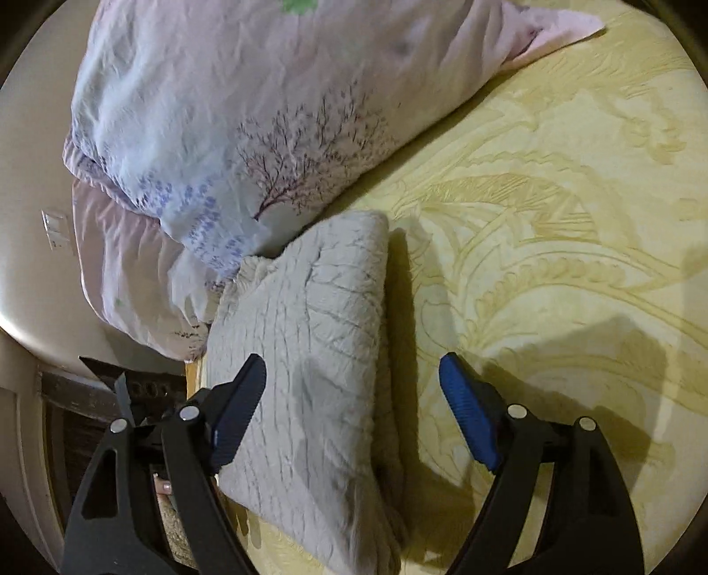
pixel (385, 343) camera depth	6 in
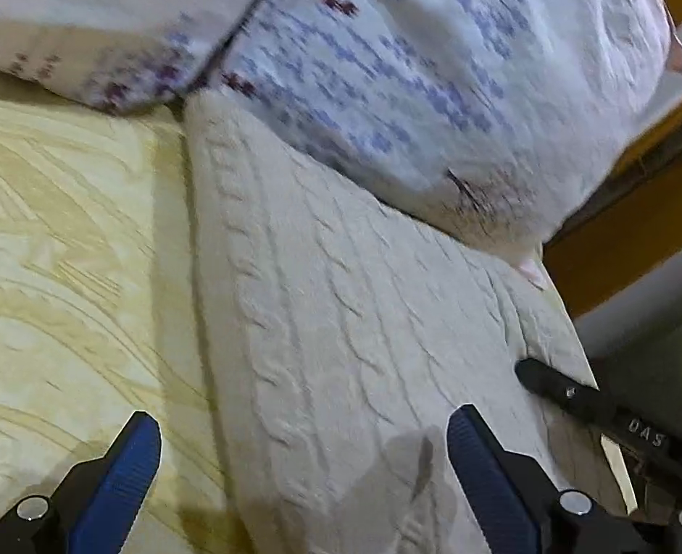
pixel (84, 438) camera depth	4 in
